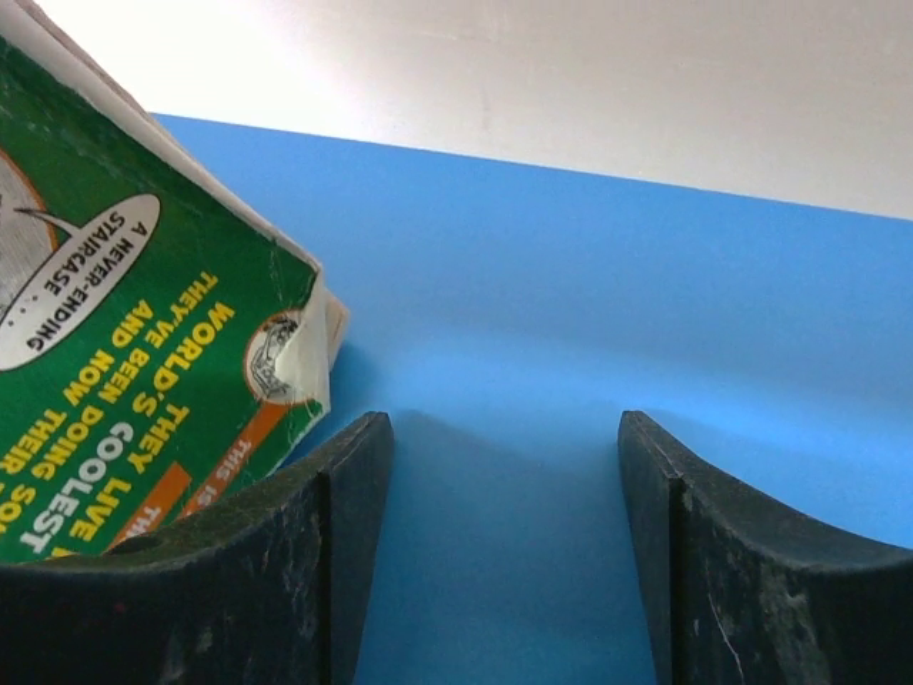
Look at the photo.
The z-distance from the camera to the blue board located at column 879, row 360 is 156 mm.
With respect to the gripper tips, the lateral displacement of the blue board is 96 mm right.
